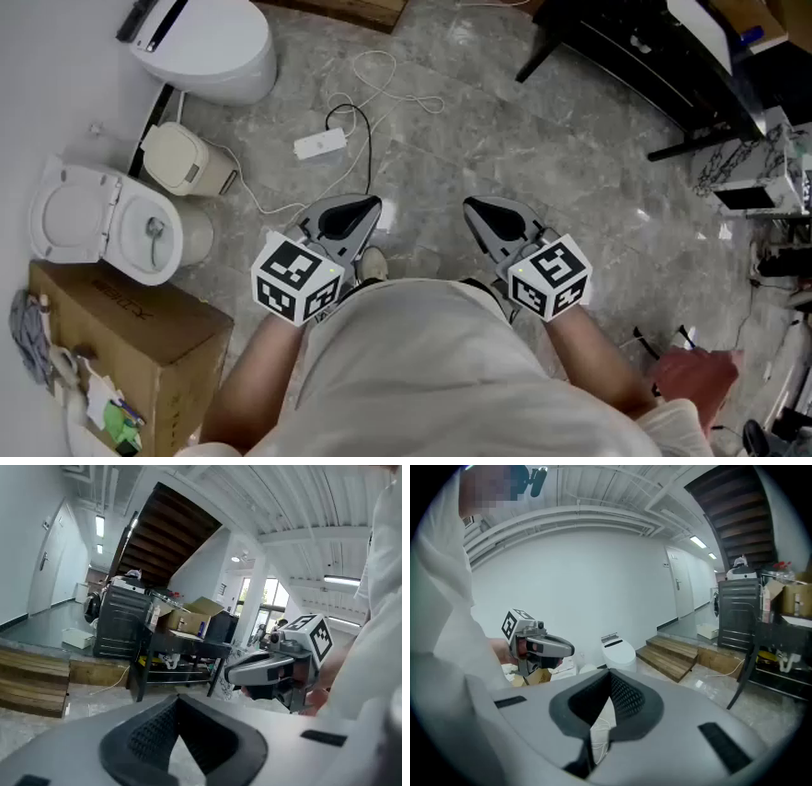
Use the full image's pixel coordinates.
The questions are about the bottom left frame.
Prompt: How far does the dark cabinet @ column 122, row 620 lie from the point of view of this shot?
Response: 1415 mm.

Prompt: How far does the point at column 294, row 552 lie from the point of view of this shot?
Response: 2422 mm.

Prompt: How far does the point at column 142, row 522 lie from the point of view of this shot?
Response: 1953 mm.

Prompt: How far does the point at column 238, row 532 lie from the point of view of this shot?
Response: 2145 mm.

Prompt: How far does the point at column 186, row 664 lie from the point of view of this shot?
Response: 2010 mm.

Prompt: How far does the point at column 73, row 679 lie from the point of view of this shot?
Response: 1074 mm.

